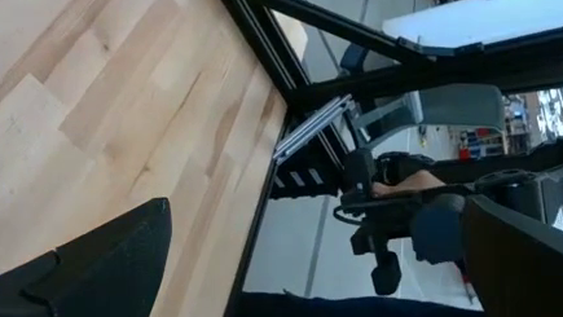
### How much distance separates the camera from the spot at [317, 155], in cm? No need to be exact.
76 centimetres

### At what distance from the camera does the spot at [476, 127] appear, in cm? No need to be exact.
188 centimetres

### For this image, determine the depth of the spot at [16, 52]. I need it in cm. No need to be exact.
31 centimetres

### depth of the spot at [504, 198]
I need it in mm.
428 millimetres

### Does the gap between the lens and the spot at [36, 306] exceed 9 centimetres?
Nope

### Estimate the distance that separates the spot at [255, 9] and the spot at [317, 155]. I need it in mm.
285 millimetres

